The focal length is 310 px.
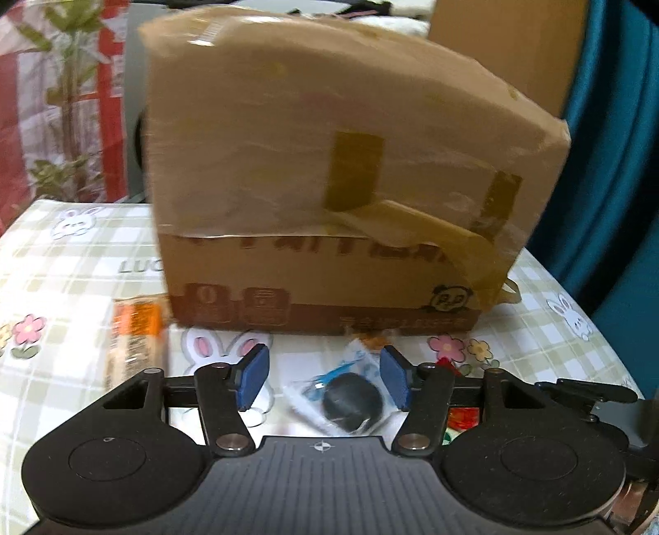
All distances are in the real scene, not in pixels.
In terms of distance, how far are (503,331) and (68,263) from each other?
1.679ft

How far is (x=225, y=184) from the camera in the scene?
0.564 feet

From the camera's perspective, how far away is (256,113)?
146 mm

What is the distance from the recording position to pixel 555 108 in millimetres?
440

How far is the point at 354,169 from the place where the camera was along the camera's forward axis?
17.6 centimetres

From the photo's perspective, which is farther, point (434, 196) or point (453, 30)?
point (453, 30)

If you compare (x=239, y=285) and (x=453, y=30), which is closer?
(x=239, y=285)

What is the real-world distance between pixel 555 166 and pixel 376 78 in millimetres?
171

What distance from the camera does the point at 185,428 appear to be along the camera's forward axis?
169 mm

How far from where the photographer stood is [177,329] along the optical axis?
23.9 centimetres

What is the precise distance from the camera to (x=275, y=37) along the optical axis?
0.120 meters

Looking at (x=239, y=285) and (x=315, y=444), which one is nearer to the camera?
(x=315, y=444)

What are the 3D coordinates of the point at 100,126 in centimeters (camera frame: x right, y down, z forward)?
(-70.0, -47.3, 68.4)

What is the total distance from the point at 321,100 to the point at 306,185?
2.08 inches

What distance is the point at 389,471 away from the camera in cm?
5.1

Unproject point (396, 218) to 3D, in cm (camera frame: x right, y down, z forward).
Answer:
(4.9, -4.1, 20.3)

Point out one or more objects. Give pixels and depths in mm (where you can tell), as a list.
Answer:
- teal curtain (618, 124)
- red patterned hanging (50, 103)
- clear packet (346, 399)
- taped cardboard box (330, 198): 187 mm
- orange bar (132, 350): 188 mm

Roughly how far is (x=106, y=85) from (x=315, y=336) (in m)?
0.986
